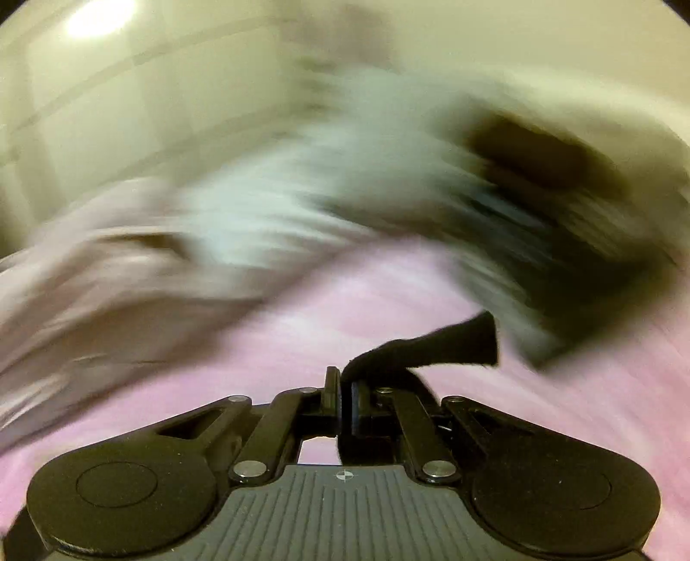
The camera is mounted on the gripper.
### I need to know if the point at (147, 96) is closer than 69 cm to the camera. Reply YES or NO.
NO

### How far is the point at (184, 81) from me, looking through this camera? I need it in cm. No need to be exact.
127 cm

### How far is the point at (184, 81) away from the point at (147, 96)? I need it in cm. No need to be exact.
22 cm

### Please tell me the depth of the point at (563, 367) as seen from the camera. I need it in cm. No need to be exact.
25 cm

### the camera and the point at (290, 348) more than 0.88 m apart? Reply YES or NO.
NO

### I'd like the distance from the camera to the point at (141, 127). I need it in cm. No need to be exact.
128 cm

